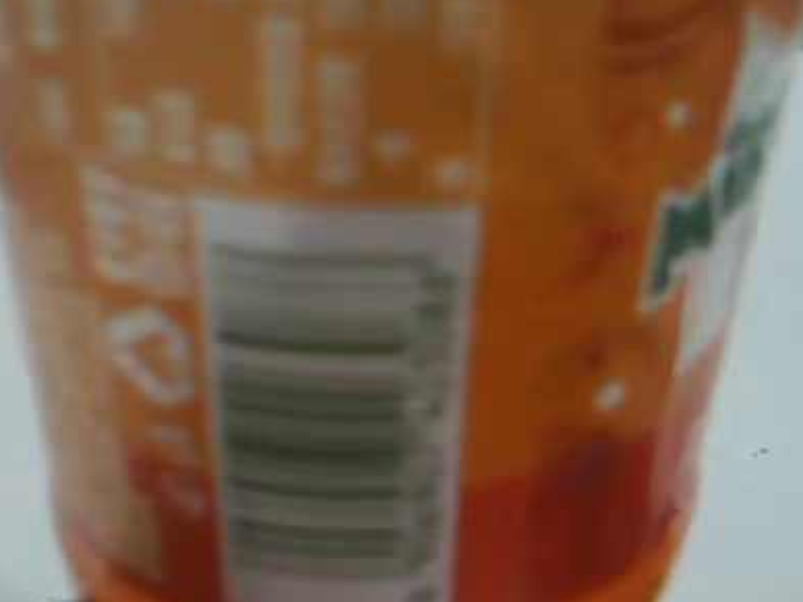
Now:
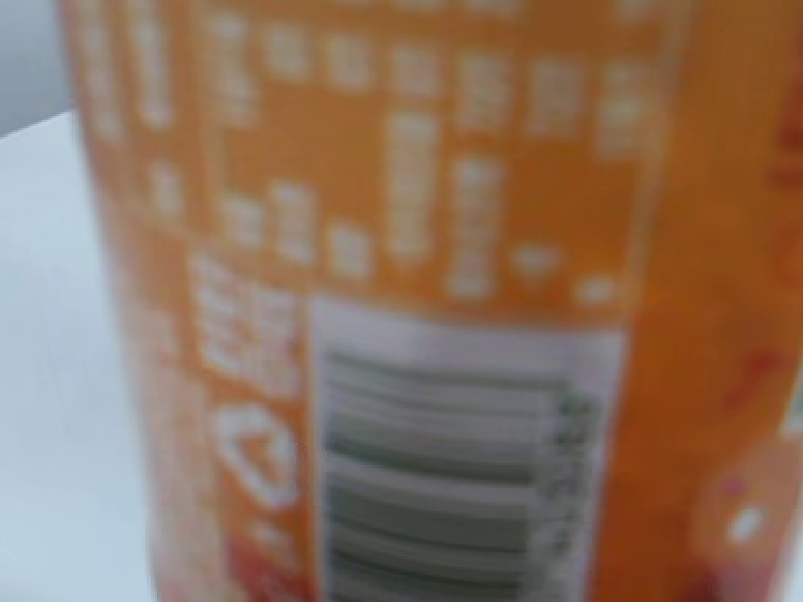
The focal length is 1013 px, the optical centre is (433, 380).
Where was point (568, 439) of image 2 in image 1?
[433, 310]
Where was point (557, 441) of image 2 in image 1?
[424, 313]
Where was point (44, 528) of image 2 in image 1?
[7, 504]
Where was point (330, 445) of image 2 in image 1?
[220, 336]
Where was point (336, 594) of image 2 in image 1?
[234, 480]
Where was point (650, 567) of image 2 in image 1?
[523, 435]
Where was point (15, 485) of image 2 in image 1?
out of view
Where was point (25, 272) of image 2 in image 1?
out of view
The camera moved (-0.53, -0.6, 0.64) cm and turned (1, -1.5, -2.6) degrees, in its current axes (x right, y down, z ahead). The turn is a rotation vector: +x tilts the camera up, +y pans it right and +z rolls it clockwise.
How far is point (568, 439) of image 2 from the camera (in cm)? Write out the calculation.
In image 1: (433, 310)
Lens distortion: small
Corrected for the turn = (433, 310) rotated by (-1, 1.5, 2.6) degrees = (462, 328)
Parallax in y = 328 − 439 = -111 px
Pixels from centre = 328 − 380 = -52 px
Depth = (focal length × move down − pixels from centre × move ahead) ÷ parallax = (1013 × (-0.6) − (-52) × 0.64) ÷ (-111) = (-607.8 − (-33.28)) ÷ (-111) = -574.52 ÷ (-111) = 5.2 cm
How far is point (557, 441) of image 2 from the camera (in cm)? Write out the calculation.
In image 1: (424, 313)
Lens distortion: small
Corrected for the turn = (424, 313) rotated by (-1, 1.5, 2.6) degrees = (453, 331)
Parallax in y = 331 − 441 = -110 px
Pixels from centre = 331 − 380 = -49 px
Depth = (focal length × move down − pixels from centre × move ahead) ÷ parallax = (1013 × (-0.6) − (-49) × 0.64) ÷ (-110) = (-607.8 − (-31.36)) ÷ (-110) = -576.44 ÷ (-110) = 5.2 cm
